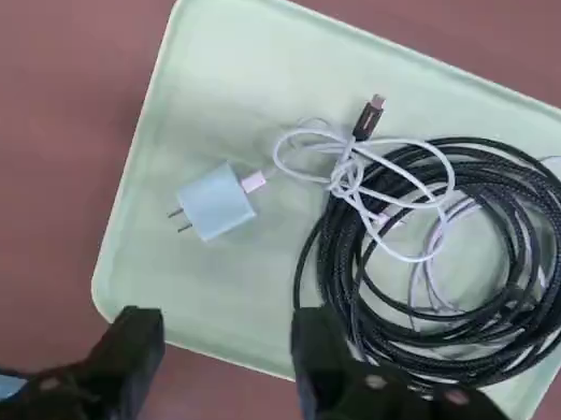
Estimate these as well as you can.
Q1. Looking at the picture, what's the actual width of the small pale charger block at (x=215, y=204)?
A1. About 1.8 inches

